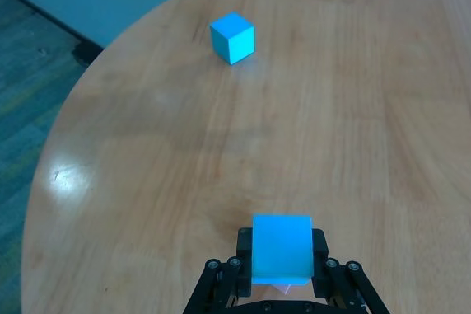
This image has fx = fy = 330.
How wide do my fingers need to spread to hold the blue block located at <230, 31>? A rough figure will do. Something like 2 inches.
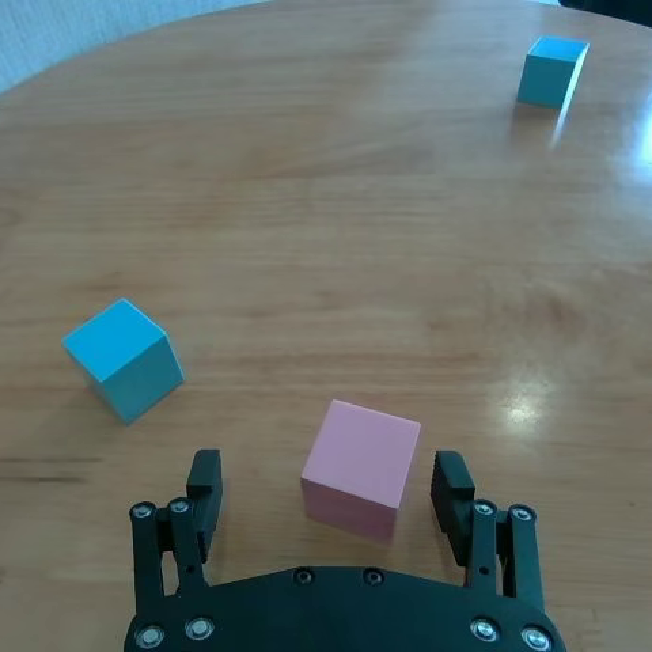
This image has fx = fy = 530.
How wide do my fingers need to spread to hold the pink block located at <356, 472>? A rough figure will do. Something like 1 inch.
